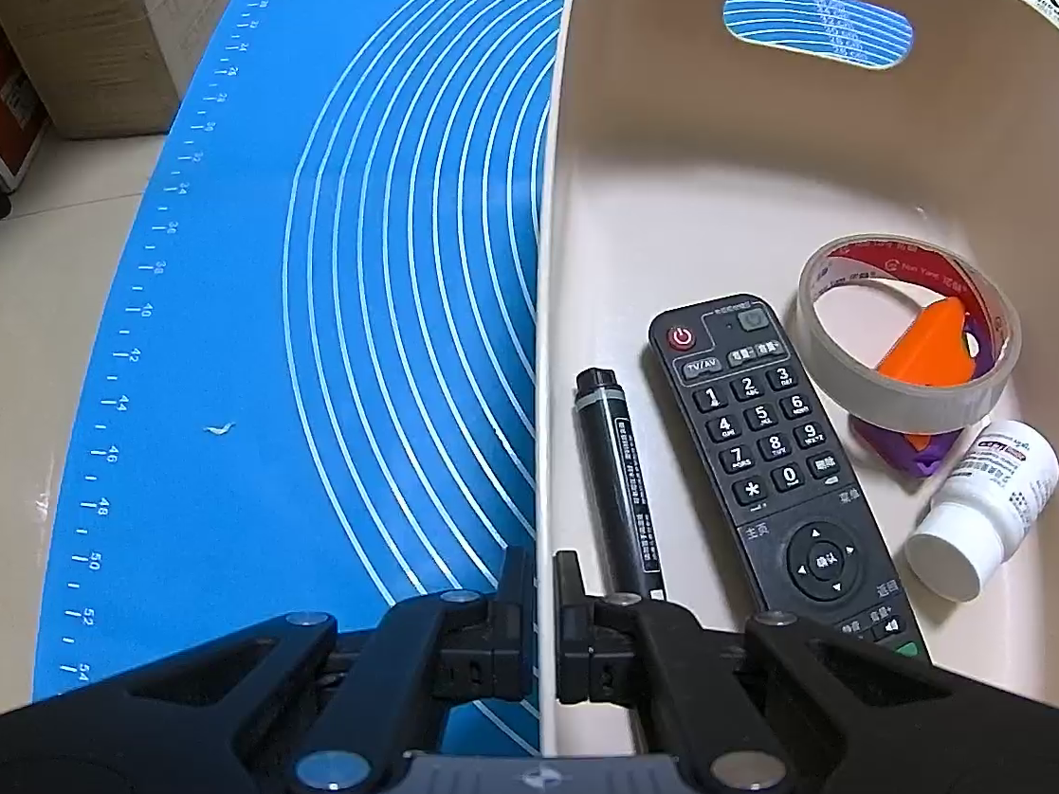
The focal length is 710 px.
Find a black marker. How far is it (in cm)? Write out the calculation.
Position in the image: (623, 478)
Edge pixels: (586, 491), (642, 479)
Apparent size = sqrt((642 - 586)^2 + (491 - 479)^2) = 57 px
True size ≈ 1.8 cm
Depth = focal length * true size / apparent size = 710 * 1.8 / 57 = 22.4 cm
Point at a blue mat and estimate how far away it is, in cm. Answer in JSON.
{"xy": [371, 308], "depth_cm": 24.9}
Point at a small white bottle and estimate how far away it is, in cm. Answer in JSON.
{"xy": [983, 507], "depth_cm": 20.0}
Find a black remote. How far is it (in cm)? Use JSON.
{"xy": [779, 460], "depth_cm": 21.5}
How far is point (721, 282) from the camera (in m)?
0.263
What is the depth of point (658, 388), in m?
0.240
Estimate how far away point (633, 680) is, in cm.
9.3
